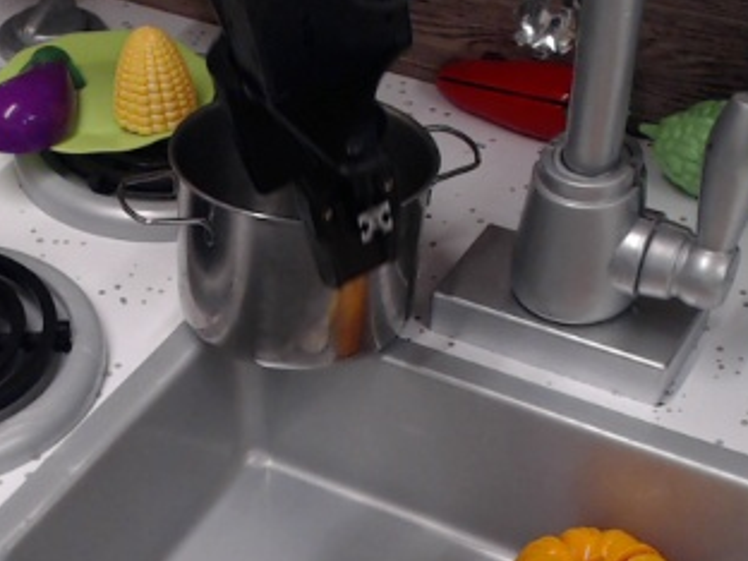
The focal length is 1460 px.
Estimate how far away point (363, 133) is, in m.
0.416
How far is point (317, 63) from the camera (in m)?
0.421
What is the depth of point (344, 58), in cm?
42.4
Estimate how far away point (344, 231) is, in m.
0.438
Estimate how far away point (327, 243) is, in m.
0.441
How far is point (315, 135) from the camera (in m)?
0.419
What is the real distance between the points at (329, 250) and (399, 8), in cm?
7.3
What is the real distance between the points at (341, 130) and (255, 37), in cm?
3.6
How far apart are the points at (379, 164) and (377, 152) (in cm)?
0.4
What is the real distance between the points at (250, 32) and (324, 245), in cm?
6.7
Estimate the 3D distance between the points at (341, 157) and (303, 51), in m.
0.033
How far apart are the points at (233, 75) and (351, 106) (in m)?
0.060
